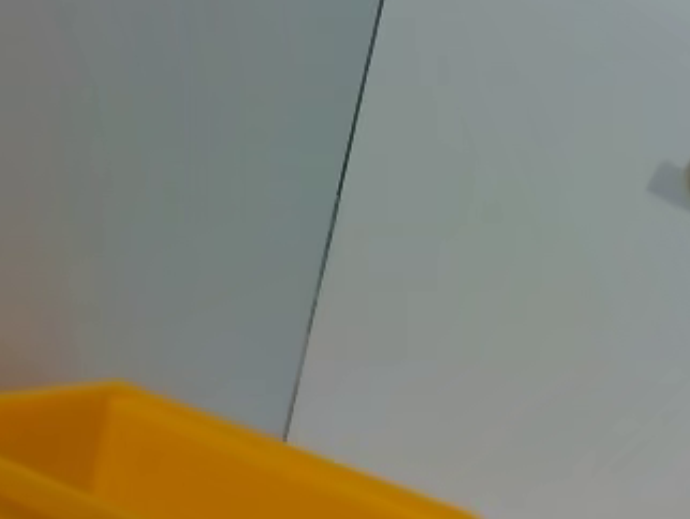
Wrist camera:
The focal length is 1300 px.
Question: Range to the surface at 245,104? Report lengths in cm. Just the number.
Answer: 68.1

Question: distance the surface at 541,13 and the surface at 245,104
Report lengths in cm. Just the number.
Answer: 20.1

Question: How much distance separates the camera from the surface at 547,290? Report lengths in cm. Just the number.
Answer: 77.8

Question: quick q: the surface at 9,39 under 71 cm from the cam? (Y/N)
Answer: Y

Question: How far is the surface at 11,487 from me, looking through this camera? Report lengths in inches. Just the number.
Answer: 17.2

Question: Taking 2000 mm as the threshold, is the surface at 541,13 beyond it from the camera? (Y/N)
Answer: N

